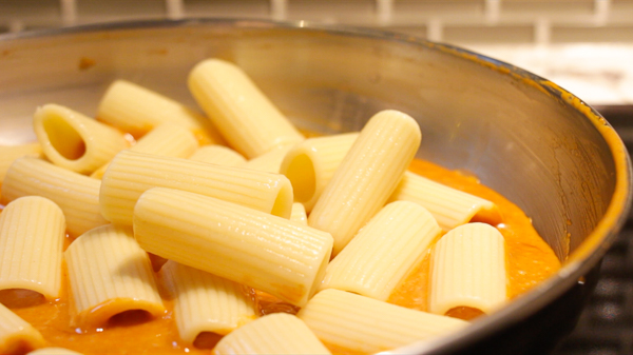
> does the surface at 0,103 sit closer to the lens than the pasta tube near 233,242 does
No.
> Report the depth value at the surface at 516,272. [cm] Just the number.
22.4
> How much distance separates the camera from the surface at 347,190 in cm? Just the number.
23.4
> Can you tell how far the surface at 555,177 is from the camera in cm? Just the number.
24.3
